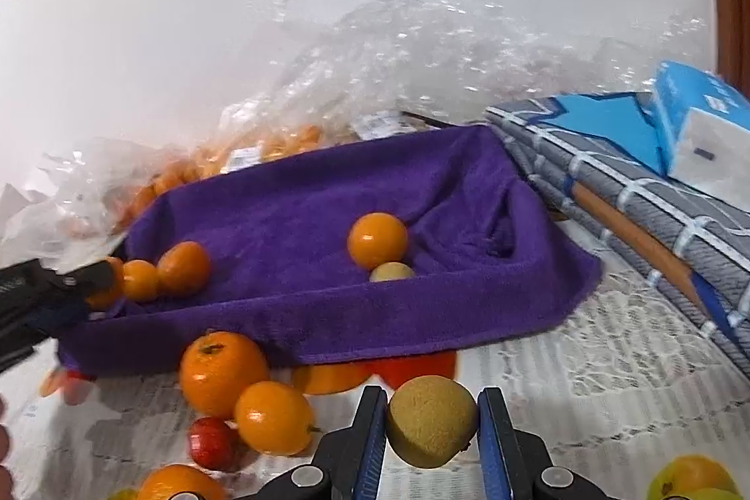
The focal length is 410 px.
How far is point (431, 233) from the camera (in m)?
0.26
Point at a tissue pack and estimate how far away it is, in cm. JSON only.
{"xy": [717, 142], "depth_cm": 20.1}
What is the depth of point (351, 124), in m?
0.38
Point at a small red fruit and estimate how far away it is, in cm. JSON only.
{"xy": [213, 441], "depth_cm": 14.6}
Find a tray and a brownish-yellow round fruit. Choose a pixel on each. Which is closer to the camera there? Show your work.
Tray: pixel (318, 235), depth ≈ 28.1 cm
Brownish-yellow round fruit: pixel (433, 423), depth ≈ 10.4 cm
Depths: 10.4 < 28.1
Closer to the camera: brownish-yellow round fruit
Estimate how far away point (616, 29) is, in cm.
40.6
